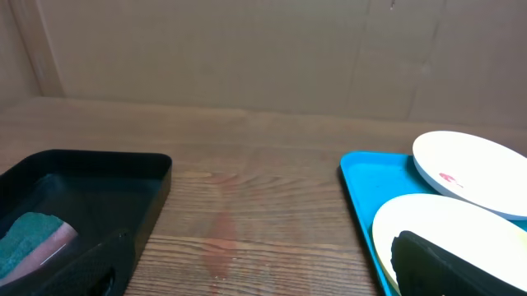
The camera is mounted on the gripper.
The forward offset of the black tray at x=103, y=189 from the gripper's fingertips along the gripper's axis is 0.222 m.
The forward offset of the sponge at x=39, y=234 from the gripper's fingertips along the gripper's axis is 0.121 m.
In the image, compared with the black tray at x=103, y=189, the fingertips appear lower.
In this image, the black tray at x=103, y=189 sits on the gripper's left.
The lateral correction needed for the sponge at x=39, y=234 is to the left.
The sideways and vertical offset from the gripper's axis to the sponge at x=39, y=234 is 0.216 m left and 0.114 m down.
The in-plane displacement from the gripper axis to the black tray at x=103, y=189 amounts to 0.214 m left and 0.132 m down.
